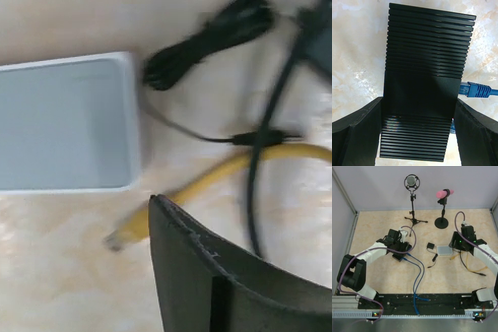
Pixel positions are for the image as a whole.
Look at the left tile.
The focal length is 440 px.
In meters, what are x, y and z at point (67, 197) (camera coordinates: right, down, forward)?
(-0.058, 0.018, 0.252)

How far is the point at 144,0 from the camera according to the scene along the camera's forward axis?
22.0 cm

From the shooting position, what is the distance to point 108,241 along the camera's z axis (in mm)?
255

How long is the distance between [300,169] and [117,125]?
9.3 cm

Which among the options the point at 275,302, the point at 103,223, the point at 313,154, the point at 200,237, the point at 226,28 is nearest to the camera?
the point at 275,302

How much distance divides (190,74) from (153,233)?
11.1cm

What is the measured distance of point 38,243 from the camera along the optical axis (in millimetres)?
261

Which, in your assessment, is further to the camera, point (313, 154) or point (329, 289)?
point (313, 154)

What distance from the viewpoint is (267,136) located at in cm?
22.8

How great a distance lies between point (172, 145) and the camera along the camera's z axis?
0.237 m

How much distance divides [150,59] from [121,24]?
3.1 cm

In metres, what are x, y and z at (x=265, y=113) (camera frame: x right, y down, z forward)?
(0.046, -0.026, 0.223)

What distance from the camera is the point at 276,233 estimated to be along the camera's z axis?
242mm

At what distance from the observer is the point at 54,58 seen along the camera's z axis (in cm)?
23.2

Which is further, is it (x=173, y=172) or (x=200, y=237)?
(x=173, y=172)

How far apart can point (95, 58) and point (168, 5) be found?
0.046m

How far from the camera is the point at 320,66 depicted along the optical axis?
18.6cm
